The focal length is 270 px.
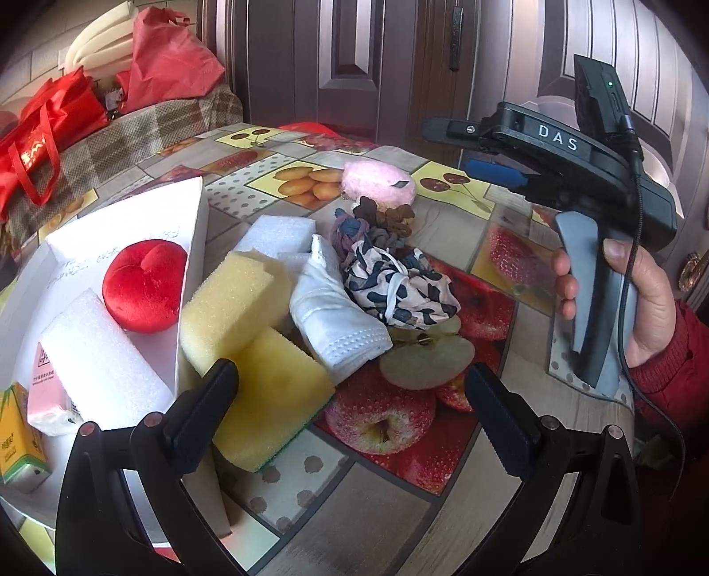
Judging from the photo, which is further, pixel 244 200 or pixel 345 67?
pixel 345 67

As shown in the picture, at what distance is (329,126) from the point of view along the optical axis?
735 mm

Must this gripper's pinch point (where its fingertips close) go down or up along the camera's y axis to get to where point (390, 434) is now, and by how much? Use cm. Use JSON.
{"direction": "down", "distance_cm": 3.7}

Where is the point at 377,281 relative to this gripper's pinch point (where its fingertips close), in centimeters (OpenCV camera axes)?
(1.5, -3.9, 1.5)

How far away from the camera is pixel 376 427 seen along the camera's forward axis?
124mm

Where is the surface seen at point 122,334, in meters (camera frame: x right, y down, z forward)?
(-0.128, 0.025, 0.111)

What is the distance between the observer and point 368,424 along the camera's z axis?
0.410ft

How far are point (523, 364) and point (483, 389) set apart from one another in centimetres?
8.8

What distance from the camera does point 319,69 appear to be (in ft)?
2.04

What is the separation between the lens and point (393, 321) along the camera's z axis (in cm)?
14.8

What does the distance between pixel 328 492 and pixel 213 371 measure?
7.5cm

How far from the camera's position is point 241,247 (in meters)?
0.19

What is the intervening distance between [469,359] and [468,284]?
6.7cm

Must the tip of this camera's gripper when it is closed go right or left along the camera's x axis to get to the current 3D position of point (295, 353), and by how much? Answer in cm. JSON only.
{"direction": "left", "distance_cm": 2.4}

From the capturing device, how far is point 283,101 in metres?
0.71

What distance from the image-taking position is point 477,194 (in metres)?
0.31

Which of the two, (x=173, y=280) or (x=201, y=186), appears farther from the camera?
(x=201, y=186)

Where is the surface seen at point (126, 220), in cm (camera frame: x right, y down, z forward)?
(-24.8, -7.7, 22.0)

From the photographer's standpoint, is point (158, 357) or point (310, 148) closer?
point (158, 357)

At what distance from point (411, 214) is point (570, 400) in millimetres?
190

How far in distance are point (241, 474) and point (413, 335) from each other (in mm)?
126

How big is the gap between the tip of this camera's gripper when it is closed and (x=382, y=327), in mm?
23

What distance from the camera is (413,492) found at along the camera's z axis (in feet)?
0.33

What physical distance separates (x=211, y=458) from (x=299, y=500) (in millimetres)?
47

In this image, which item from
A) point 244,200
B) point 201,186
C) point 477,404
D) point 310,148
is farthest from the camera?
point 310,148

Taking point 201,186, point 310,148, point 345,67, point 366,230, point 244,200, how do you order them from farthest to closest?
1. point 345,67
2. point 310,148
3. point 244,200
4. point 201,186
5. point 366,230

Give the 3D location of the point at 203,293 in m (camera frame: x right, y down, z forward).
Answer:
(-0.069, 0.001, 0.114)
